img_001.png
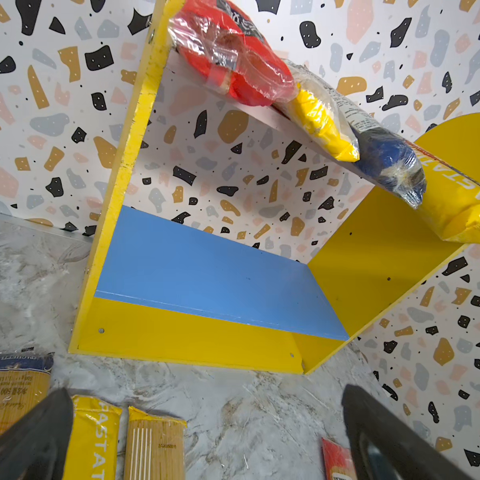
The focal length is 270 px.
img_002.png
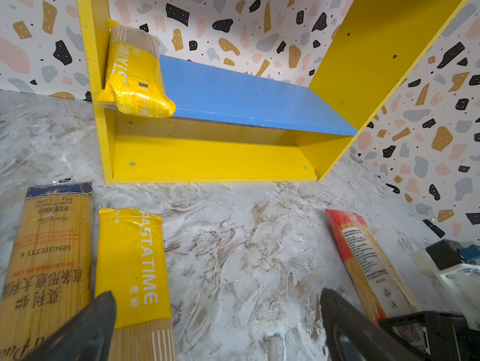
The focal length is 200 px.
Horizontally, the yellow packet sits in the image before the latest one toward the left.
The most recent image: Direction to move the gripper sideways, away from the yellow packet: right.
